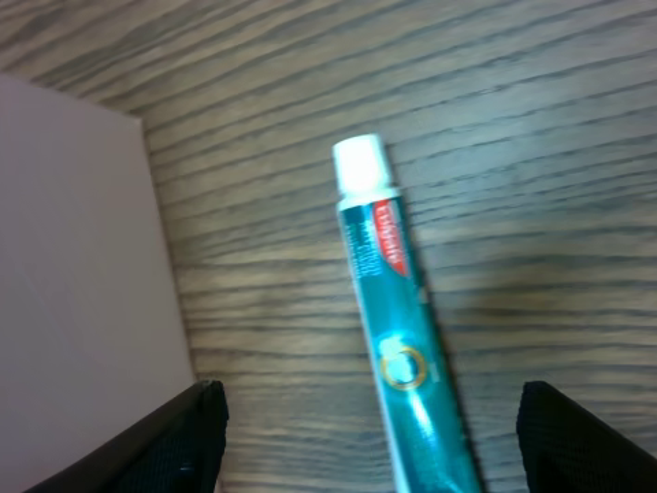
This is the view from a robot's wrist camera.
The forward offset of the toothpaste tube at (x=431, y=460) from the gripper's fingertips along the tool axis is 3.2 centimetres.
The sideways correction needed to align the end effector with the toothpaste tube is 2.2 centimetres right.
